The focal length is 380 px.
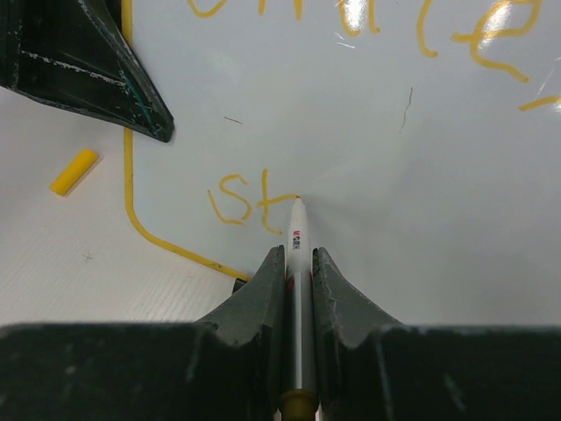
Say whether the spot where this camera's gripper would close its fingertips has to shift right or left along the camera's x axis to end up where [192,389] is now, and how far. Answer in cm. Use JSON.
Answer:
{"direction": "left", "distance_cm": 1.7}

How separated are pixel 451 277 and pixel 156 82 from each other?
204mm

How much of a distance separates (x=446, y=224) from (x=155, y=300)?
0.202 meters

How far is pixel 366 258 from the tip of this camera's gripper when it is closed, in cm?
8.7

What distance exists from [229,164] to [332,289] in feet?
0.489

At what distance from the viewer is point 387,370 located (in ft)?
0.107

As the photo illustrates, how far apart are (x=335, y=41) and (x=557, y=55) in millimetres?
96

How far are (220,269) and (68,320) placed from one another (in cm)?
11.1

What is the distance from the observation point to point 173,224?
268mm

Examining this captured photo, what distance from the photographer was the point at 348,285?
0.102 m

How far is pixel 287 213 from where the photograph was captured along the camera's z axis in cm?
23.1

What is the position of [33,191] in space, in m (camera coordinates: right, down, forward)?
(-0.195, -0.015, 0.311)

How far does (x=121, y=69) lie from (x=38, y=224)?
16.0 centimetres

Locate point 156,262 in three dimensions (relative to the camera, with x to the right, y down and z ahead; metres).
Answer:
(-0.091, 0.039, 0.286)

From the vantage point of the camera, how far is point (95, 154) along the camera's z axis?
323 mm

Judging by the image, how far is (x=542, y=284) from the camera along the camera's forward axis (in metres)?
0.190

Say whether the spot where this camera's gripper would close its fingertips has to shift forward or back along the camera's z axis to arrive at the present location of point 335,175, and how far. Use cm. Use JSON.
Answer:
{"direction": "forward", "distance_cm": 6.0}

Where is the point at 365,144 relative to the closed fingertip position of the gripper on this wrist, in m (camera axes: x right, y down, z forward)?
(0.037, -0.052, 0.046)

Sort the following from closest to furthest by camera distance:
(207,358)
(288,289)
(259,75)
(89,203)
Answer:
(207,358) → (288,289) → (259,75) → (89,203)

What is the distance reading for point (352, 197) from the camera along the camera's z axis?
21.1 cm

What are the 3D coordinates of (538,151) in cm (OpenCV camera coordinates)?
(11.9, -2.7, 16.6)

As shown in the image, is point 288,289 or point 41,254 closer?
point 288,289

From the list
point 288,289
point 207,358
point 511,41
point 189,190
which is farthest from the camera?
point 189,190

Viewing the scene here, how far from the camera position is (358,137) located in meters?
0.195

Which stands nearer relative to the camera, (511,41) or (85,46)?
(511,41)

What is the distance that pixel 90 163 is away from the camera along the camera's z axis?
1.044 feet

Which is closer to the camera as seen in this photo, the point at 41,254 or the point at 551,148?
the point at 551,148
